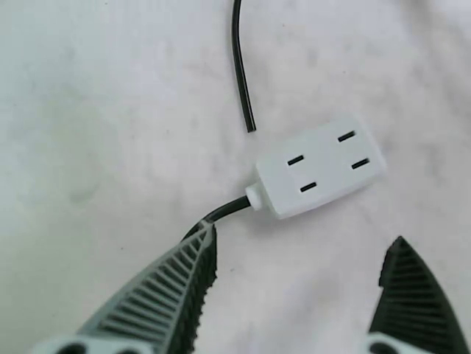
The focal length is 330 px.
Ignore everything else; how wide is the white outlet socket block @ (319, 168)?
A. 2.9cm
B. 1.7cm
A
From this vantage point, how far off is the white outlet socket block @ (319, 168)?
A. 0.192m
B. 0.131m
B
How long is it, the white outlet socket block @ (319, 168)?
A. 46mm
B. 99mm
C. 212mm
A
